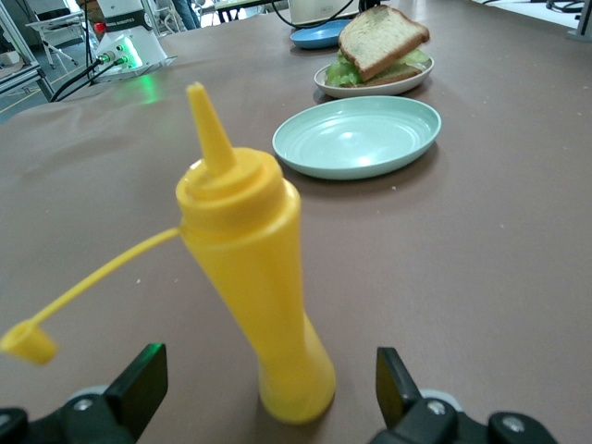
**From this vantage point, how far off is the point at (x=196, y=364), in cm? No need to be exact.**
24 centimeters

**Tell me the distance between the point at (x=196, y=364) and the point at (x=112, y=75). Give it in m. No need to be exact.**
1.10 meters

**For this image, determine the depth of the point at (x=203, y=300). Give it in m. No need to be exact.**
0.28 meters

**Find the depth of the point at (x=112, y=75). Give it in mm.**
1060 millimeters

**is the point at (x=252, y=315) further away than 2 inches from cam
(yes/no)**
Yes

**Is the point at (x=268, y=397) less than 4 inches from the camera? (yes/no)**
No

